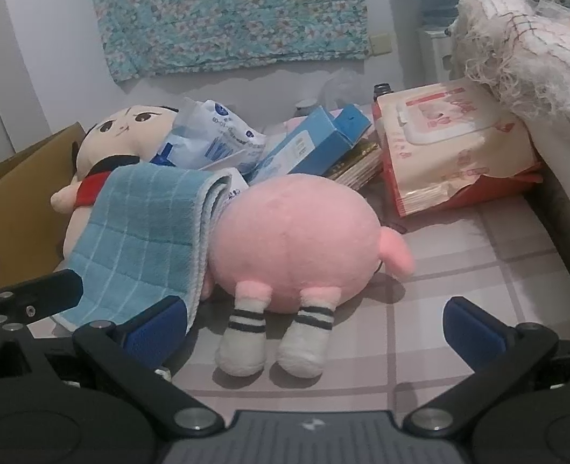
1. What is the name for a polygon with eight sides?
A polygon with eight sides is called an octagon.
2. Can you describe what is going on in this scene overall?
A gripper with dark fingers and blue pads faces a cluttered, light-tiled surface. A round pink stuffed toy sits in the middle, with a cloth, another doll and assorted packages around it. A patterned blue fabric hangs on the pale wall behind.
3. I'd like the distance from the camera to point [416, 50].
Point [416, 50] is at a depth of 1.524 m.
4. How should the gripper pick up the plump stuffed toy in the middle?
Open wide and squeeze its soft body gently from both sides before lifting.
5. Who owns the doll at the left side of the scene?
The photo doesn't show who owns the doll, so I can't tell.
6. The light-blue checked towel seen at [147, 237] is how far from the camera?
Seen from the camera, the light-blue checked towel seen at [147, 237] lies at a depth of 0.280 m.
7. Point [449, 125] or point [337, 254], which one's closer?
From the camera's viewpoint, the closer of point [337, 254] and point [449, 125] is point [337, 254].
